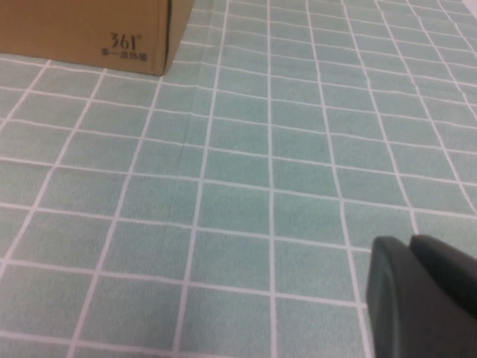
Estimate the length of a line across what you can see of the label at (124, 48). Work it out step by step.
Real size ≈ 2.1 cm
Opposite edges: (124, 59), (126, 34)
Apparent size = sqrt((126 - 124)^2 + (59 - 34)^2) = 25 px
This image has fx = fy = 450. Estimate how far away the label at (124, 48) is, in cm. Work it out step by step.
Depth = focal length * real size / apparent size = 450 * 2.1 / 25 = 37.8 cm
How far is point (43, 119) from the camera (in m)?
0.33
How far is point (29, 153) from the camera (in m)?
0.30
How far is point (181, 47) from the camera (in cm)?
43.1
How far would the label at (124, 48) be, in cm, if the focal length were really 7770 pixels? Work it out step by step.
Depth = focal length * real size / apparent size = 7770 * 2.1 / 25 = 652.7 cm
